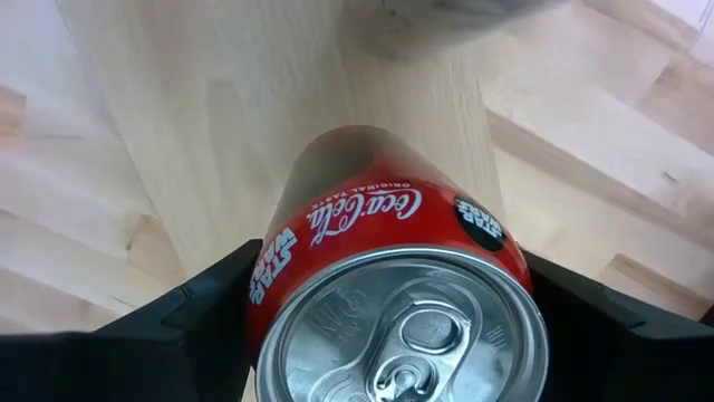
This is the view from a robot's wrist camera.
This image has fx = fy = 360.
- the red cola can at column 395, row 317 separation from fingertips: 0.044 m
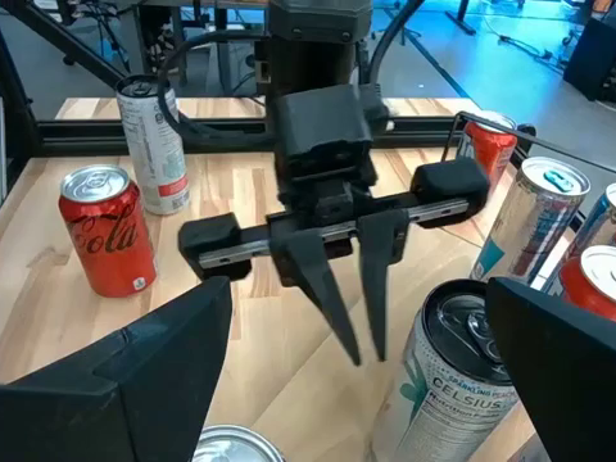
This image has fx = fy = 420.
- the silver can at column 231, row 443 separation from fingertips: 0.102 m
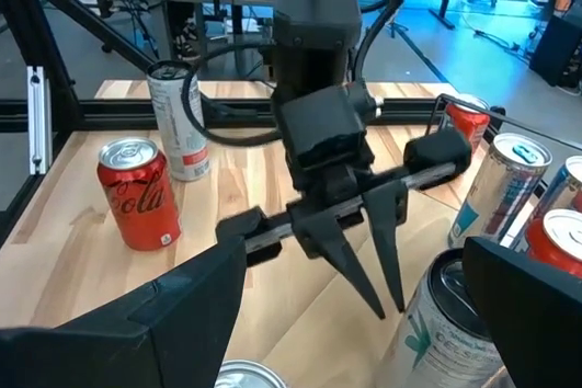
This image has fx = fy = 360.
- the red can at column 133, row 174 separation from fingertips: 0.307 m
